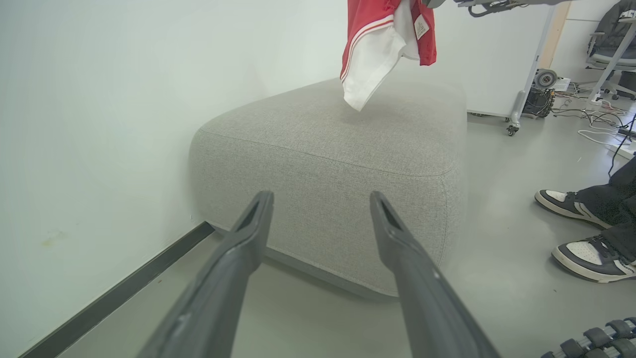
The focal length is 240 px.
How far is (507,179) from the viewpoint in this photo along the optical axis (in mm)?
1002

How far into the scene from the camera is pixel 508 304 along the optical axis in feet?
1.721

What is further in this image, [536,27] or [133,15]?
[536,27]

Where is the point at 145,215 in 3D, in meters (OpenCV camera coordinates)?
(-0.376, 0.056, 0.510)

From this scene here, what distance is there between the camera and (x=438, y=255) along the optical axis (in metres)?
0.365

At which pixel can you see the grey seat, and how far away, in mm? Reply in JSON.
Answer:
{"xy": [328, 149], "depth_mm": 391}

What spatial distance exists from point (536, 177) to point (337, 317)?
3.636 feet

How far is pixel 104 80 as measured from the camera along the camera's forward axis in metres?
0.387

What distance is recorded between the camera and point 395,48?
378 millimetres

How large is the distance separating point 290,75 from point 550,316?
953 millimetres

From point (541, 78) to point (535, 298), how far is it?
6.282 feet

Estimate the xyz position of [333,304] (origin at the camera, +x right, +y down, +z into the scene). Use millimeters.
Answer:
(31, 248, 517)

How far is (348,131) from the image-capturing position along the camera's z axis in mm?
417

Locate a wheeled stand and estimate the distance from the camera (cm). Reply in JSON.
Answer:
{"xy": [521, 84], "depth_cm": 145.7}

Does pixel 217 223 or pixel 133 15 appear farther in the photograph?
pixel 217 223

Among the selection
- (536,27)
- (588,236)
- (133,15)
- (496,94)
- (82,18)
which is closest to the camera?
(82,18)

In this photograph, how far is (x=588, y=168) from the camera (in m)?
1.101

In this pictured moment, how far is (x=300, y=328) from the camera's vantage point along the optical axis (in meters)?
0.471

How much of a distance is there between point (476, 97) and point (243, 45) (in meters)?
1.616
